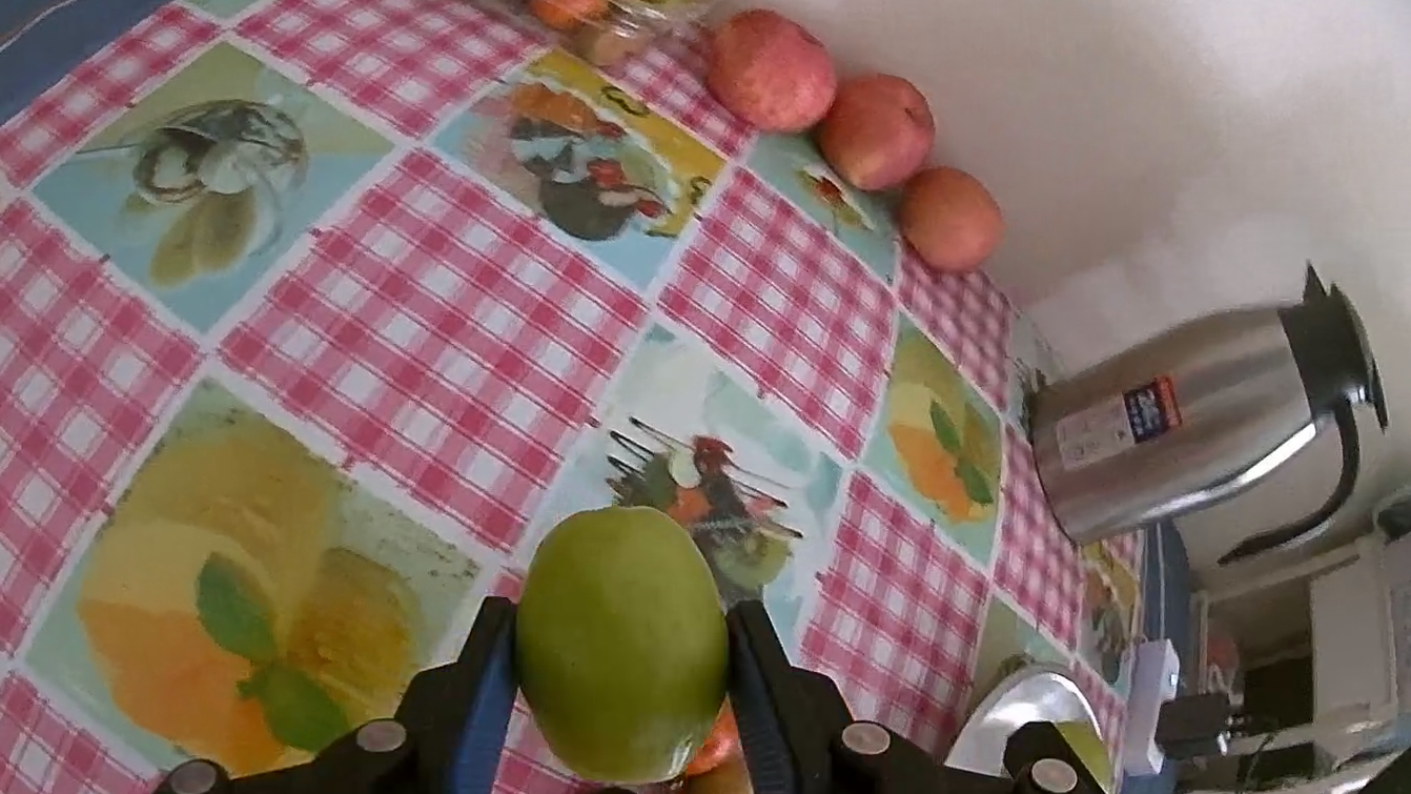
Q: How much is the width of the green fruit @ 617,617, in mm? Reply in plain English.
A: The breadth of the green fruit @ 617,617 is about 36 mm.
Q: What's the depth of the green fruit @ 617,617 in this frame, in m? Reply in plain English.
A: In this image, the depth of the green fruit @ 617,617 is roughly 0.100 m.
